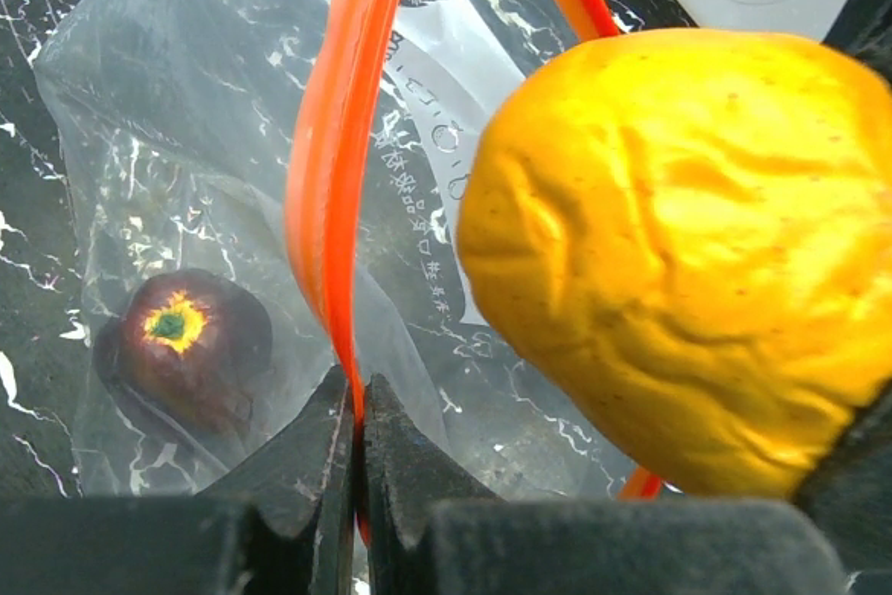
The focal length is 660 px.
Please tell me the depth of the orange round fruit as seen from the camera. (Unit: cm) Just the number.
7.3
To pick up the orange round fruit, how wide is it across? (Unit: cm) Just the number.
5.7
